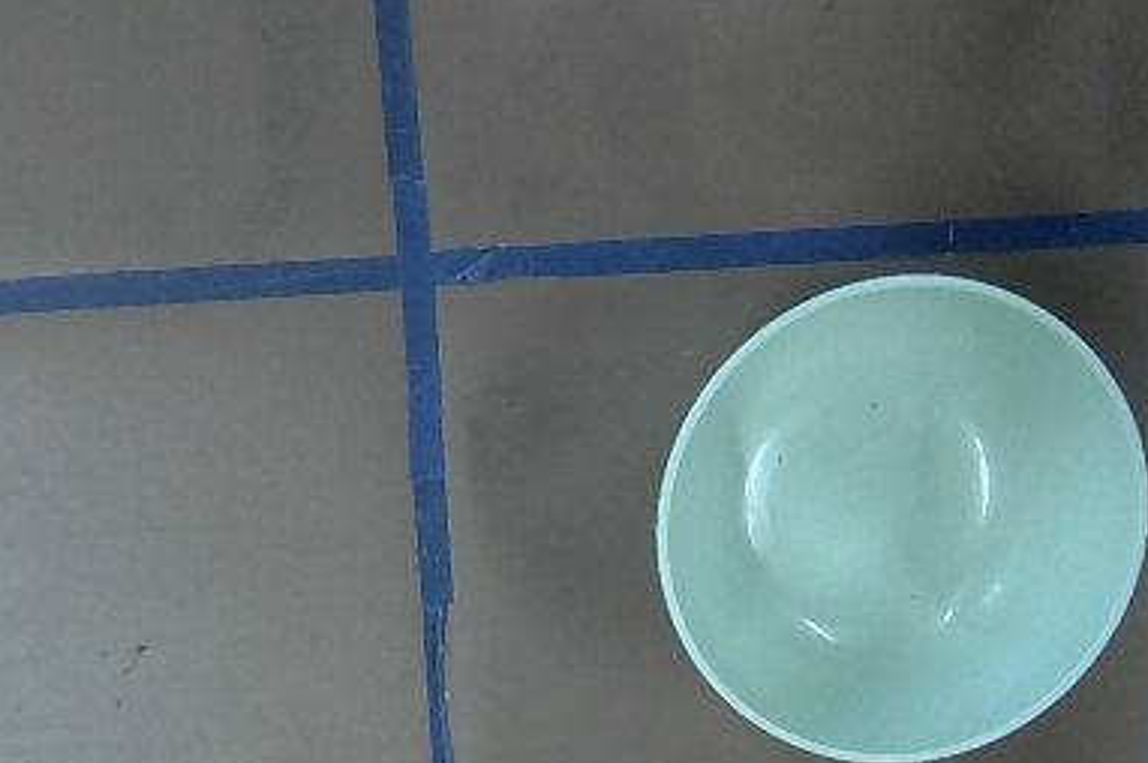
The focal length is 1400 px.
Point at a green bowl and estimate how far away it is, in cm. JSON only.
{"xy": [906, 500], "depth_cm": 43.2}
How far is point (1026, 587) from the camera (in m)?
0.416
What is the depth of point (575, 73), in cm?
40.4
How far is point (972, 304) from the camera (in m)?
0.375
